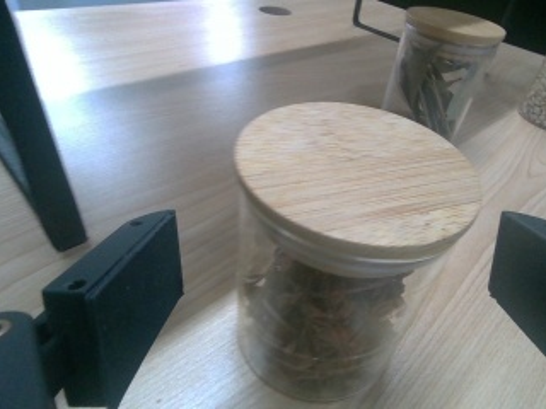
Operator: camera to the spot at pixel (301, 218) distance pls
Reply in plain English.
Robot: Its depth is about 0.083 meters.
Operator: camera to the spot at pixel (412, 58) distance pls
Reply in plain English.
Robot: Its depth is about 0.250 meters.
Operator: camera to the spot at pixel (321, 72) distance pls
Reply in plain English.
Robot: Its depth is about 0.374 meters.
